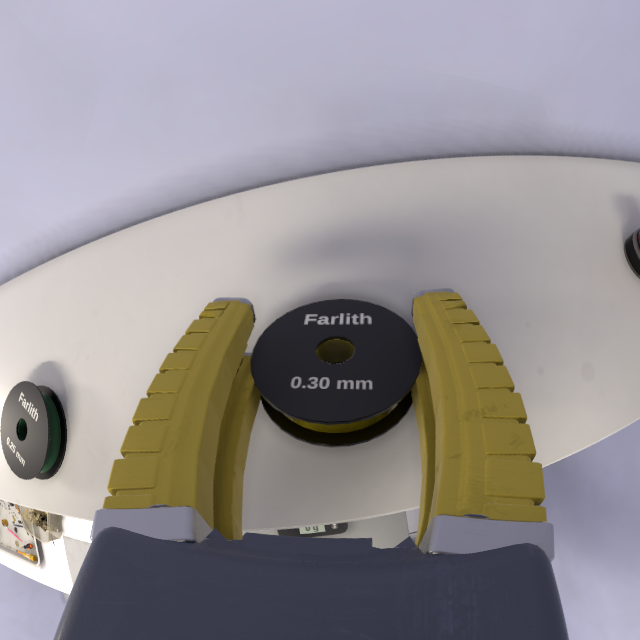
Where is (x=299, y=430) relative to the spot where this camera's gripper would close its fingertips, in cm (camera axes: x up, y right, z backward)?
(-3.9, -1.5, 0.8)

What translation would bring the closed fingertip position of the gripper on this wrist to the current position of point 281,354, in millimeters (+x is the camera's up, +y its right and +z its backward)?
(-7, -24, -5)

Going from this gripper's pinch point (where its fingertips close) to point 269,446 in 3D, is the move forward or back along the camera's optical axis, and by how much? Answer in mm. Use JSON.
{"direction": "forward", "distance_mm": 28}

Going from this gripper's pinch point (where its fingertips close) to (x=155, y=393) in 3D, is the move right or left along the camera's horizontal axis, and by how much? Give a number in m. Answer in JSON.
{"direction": "left", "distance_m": 0.056}

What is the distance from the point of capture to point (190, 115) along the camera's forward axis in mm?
169

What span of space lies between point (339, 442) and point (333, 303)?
7.6cm

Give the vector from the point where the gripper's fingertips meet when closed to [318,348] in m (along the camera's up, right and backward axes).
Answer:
(-0.004, -0.007, -0.009)

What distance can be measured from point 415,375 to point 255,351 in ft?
0.24

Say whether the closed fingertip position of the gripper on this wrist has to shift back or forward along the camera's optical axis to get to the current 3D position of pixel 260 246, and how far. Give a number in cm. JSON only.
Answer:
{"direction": "forward", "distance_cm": 7.4}

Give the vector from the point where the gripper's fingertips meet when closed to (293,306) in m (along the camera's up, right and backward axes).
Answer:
(0.018, -0.023, -0.056)

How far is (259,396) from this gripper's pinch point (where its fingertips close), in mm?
42

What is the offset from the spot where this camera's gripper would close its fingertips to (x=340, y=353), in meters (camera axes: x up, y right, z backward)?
(-0.007, 0.004, -0.018)

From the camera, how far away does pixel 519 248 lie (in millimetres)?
199

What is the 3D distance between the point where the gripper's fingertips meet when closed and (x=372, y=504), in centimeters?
9.4

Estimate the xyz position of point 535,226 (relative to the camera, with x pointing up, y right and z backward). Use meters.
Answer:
(0.071, 0.163, -0.204)

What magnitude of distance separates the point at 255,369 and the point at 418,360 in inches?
2.87

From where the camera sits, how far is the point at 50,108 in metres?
0.12

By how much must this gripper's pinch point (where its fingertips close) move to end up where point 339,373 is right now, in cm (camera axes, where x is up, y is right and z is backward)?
(-1.3, 0.2, 0.8)

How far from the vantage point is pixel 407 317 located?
19.1 cm

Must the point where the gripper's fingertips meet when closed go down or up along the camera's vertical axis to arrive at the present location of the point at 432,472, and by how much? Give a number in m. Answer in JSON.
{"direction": "down", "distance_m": 0.039}
